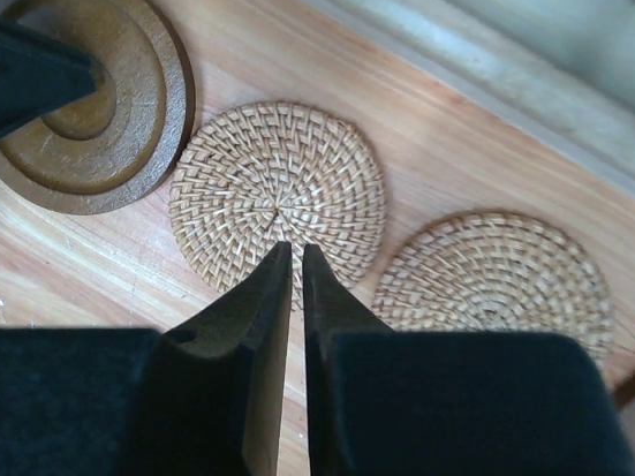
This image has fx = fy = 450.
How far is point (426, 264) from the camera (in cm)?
20.1
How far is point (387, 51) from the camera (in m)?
0.19
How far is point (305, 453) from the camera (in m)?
0.23
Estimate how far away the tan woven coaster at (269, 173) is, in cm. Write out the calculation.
Real size ~ 9.7 cm
Edge pixels: (175, 178), (382, 226)
Apparent size = sqrt((382 - 175)**2 + (226 - 178)**2) = 212 px
Distance from the camera = focal length * real size / apparent size = 450 * 9.7 / 212 = 20.6 cm
